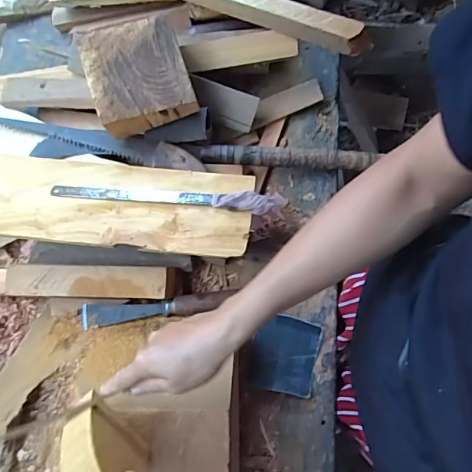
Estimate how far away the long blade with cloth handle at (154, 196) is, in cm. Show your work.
Edges: (56, 185), (284, 206)
Real span: about 32.9 cm
Span in pixels = sqrt((284 - 56)^2 + (206 - 185)^2) = 229 px
Focal length: about 450 px
Distance = focal length * real span / span in pixels = 450 * 32.9 / 229 = 64.7 cm
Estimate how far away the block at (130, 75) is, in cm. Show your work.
Edges: (117, 24), (150, 129)
Real span: about 16.8 cm
Span in pixels = sqrt((150 - 117)^2 + (129 - 24)^2) = 110 px
Distance = focal length * real span / span in pixels = 450 * 16.8 / 110 = 68.7 cm
